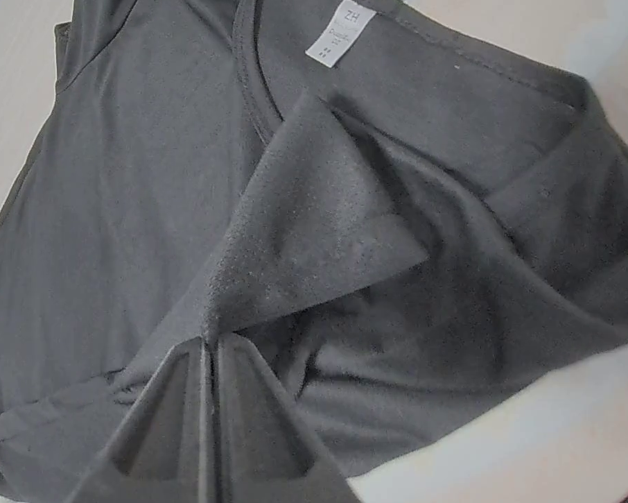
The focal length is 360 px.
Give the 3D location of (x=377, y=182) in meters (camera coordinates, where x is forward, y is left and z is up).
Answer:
(0.125, -0.022, 0.023)

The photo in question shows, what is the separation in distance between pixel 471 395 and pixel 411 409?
0.020 meters

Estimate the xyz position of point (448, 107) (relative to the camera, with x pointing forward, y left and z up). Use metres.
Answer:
(0.124, -0.051, 0.049)

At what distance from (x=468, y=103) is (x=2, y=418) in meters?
0.456

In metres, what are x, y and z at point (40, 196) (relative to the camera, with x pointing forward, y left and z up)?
(0.265, 0.249, 0.039)

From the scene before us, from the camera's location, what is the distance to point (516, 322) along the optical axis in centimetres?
10.8

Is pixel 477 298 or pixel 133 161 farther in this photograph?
pixel 133 161

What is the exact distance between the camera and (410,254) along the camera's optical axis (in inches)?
4.77

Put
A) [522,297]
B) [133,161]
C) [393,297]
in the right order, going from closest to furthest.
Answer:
[522,297], [393,297], [133,161]

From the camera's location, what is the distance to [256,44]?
6.19 inches

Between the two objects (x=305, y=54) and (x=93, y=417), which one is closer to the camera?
(x=305, y=54)

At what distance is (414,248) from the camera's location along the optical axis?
0.121 m

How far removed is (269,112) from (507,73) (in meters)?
0.098

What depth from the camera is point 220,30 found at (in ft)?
0.530

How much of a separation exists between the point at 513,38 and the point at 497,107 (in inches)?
1.13

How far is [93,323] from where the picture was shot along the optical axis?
0.218m

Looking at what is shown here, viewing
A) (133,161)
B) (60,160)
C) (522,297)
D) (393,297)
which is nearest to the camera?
(522,297)

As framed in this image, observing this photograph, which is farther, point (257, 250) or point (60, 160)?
point (60, 160)

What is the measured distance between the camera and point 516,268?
0.106 m

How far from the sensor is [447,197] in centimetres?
12.3

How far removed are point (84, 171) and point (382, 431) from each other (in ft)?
0.820

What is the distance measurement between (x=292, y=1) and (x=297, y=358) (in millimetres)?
160

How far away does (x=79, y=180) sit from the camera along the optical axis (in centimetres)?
23.2
